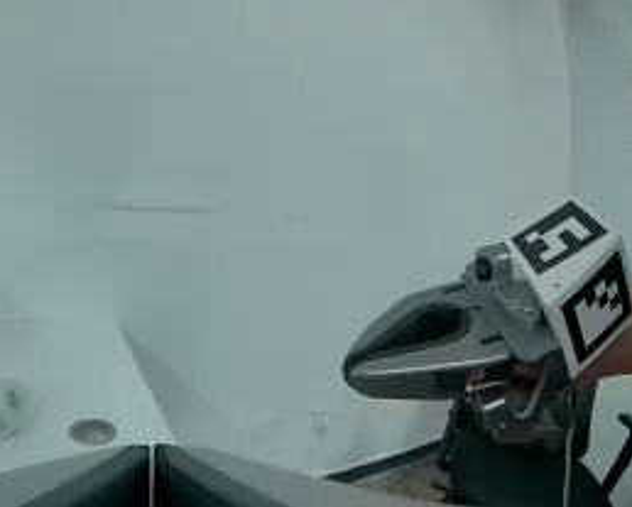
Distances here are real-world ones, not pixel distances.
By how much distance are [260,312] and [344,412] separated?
683 mm

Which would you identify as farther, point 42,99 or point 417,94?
point 417,94

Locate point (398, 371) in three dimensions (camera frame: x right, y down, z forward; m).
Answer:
(0.055, 0.074, 0.247)

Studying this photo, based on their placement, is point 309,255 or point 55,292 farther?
point 309,255

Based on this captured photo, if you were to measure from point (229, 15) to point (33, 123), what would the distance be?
0.686 m

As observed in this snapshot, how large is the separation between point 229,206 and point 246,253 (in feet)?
0.526

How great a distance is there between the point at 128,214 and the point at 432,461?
2179mm

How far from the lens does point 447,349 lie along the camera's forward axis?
0.831 ft

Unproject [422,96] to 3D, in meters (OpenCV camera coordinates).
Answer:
(0.476, -0.649, 1.618)

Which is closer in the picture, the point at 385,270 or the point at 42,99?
the point at 42,99

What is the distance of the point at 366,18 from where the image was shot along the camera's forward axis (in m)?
1.391

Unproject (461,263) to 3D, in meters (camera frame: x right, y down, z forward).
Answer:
(0.718, 0.044, 1.939)

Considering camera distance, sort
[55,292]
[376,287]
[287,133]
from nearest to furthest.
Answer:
[55,292]
[287,133]
[376,287]

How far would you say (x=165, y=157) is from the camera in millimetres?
969

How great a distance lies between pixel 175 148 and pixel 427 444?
2.092 metres

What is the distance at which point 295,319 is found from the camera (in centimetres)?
133.7

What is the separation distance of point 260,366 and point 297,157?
722 millimetres

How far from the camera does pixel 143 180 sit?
936mm

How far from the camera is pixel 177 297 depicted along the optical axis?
1045 millimetres

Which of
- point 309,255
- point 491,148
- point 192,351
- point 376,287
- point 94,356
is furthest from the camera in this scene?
point 491,148

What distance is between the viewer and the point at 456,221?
1.861m

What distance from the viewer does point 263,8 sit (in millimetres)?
1113

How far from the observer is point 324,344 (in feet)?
4.741
